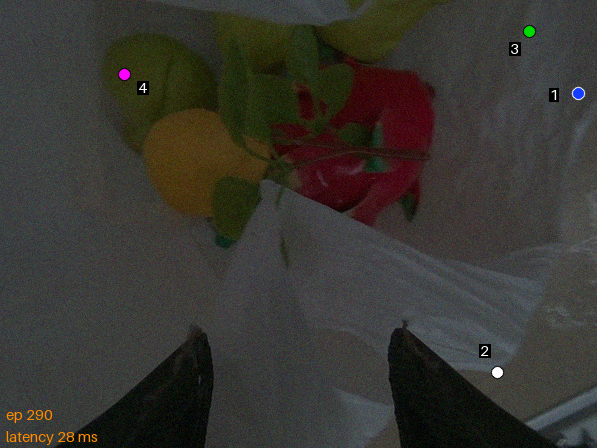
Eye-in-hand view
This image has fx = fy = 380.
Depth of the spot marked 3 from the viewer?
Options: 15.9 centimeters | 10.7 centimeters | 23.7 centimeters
23.7 centimeters
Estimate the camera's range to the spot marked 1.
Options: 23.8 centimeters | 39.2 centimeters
23.8 centimeters
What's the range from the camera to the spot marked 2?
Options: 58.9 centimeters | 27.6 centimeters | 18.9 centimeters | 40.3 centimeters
27.6 centimeters
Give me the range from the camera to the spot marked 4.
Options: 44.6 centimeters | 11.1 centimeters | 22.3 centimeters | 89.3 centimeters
22.3 centimeters
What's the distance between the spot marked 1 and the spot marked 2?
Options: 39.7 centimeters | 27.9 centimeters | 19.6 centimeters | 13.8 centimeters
19.6 centimeters
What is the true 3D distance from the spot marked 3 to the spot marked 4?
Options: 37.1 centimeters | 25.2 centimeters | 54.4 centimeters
25.2 centimeters
